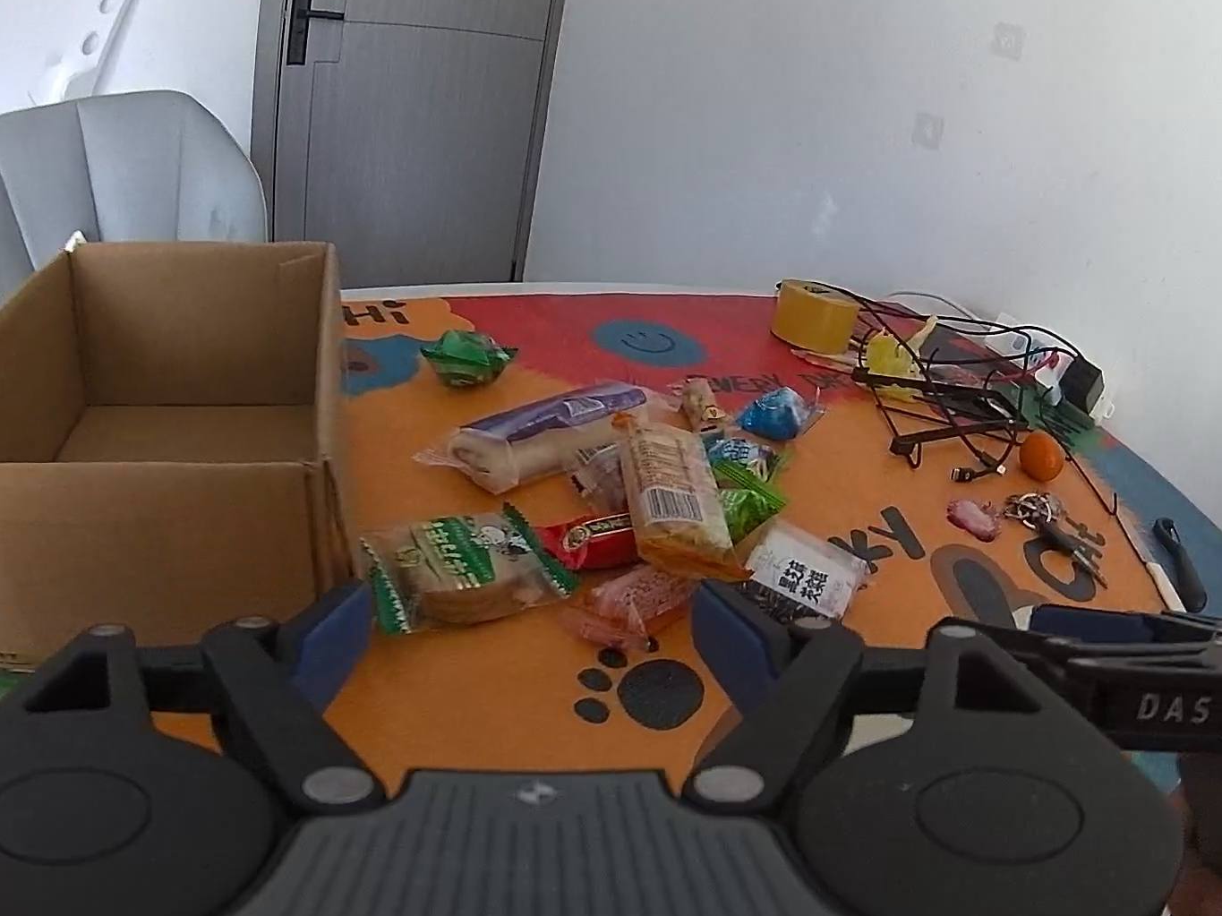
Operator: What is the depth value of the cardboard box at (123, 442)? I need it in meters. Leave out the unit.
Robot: 0.30
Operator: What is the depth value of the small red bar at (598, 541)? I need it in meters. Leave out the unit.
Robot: 0.28
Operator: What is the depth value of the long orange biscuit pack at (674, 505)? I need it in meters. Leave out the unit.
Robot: 0.26
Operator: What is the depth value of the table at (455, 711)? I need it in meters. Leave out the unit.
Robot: 0.21
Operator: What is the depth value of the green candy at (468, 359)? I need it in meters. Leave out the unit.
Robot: 0.39
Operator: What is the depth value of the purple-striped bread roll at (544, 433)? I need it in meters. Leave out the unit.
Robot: 0.33
